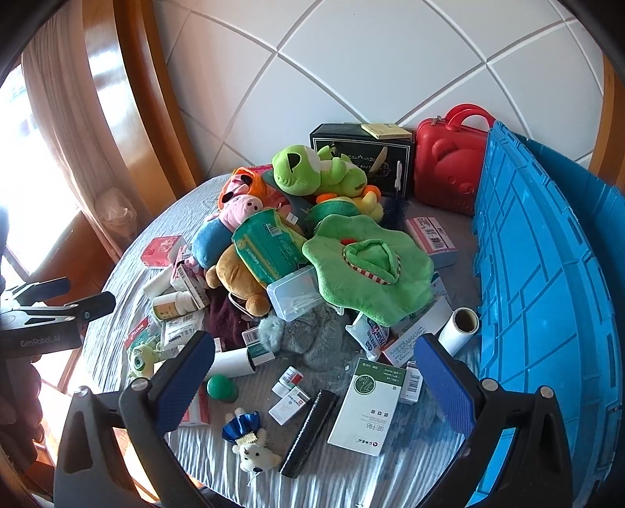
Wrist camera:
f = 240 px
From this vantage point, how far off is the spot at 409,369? 31.9 centimetres or so.
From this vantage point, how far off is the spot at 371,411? 28.1 centimetres or so.
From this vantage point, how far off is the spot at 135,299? 44.4 centimetres or so.
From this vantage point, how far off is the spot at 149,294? 45.5 centimetres or so.
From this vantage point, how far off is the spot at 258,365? 35.3 centimetres or so.
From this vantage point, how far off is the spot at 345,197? 46.4 centimetres or so.
